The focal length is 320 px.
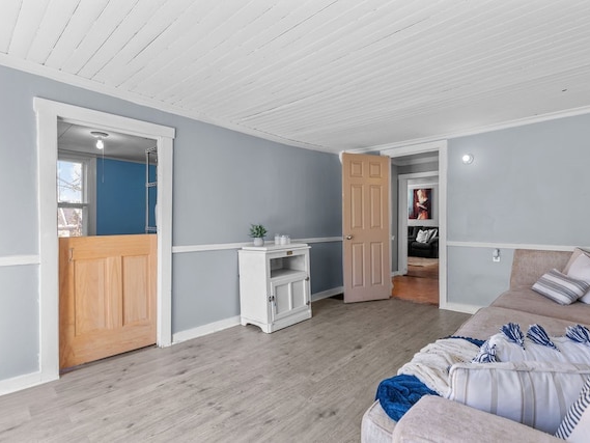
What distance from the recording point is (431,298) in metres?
4.56

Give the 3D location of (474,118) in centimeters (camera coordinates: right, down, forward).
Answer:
(195, -112, 336)

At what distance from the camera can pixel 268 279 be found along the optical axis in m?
3.31

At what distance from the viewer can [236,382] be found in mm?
2314

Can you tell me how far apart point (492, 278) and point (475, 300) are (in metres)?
0.34

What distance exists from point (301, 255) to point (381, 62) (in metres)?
2.32

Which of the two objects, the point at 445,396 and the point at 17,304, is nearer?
the point at 445,396

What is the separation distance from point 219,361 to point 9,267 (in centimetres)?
164

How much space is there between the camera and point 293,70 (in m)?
2.29

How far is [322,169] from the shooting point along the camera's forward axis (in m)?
4.80

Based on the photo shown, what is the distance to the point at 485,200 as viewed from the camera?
3.71 m

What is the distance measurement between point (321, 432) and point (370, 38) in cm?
229

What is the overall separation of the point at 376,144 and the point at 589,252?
108 inches

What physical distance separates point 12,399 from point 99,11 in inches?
96.9

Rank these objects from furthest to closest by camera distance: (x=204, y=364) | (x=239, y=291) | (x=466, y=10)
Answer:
(x=239, y=291) → (x=204, y=364) → (x=466, y=10)

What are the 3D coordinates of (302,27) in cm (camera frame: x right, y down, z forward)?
(4, -109, 177)

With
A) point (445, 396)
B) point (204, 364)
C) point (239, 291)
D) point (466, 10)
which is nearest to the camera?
point (445, 396)

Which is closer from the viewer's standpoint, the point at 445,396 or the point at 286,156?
the point at 445,396

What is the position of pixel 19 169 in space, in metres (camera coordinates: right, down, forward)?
(-1.93, -0.36, 2.27)

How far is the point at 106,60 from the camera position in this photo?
2.19 metres

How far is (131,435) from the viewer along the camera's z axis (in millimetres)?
1767

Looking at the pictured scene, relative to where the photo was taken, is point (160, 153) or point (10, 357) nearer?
point (10, 357)

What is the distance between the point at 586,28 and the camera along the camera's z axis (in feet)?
5.78
